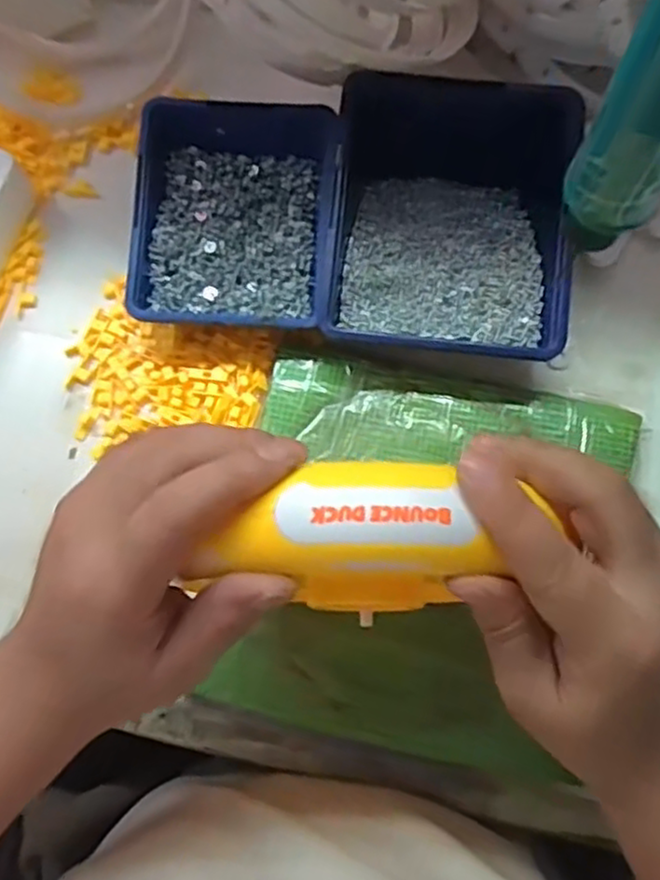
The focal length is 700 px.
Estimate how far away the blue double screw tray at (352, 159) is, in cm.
44.2
